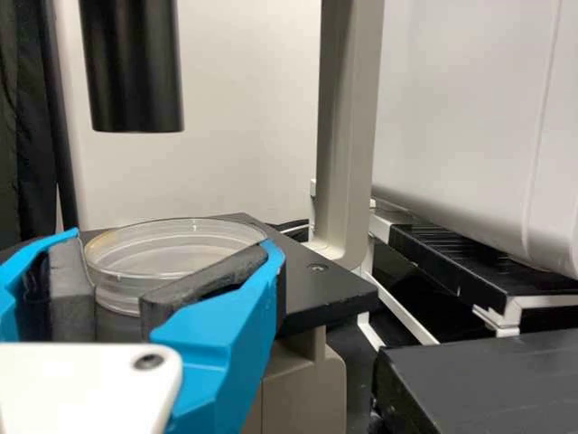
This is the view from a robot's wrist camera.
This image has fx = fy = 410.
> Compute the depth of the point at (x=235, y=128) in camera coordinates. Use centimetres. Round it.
117 cm
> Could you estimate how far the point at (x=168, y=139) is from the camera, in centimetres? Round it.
113 cm
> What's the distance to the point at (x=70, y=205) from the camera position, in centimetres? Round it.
108 cm
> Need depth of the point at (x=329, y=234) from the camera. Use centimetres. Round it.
31 cm
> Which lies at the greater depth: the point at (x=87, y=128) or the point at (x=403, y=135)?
The point at (x=87, y=128)
